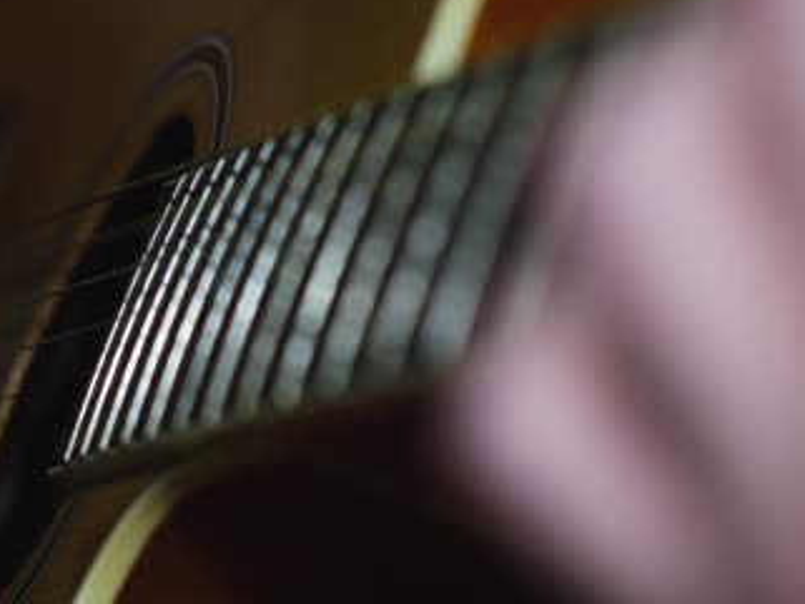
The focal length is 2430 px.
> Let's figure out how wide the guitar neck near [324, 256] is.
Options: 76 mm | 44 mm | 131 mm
44 mm
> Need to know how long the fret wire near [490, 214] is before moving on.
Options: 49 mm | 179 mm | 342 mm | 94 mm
49 mm
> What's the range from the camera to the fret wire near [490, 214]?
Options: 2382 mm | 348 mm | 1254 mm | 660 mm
348 mm
